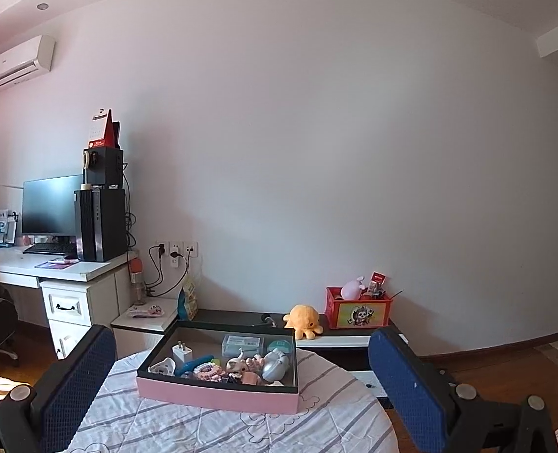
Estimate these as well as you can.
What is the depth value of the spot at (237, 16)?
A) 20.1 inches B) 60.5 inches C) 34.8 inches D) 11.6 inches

B)

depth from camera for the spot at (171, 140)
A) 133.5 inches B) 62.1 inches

B)

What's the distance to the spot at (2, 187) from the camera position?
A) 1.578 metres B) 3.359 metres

A)

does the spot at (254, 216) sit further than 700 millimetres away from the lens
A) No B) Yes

B)

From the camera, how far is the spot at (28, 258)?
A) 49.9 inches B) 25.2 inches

A)

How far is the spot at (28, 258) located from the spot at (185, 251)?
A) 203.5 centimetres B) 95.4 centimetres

B)

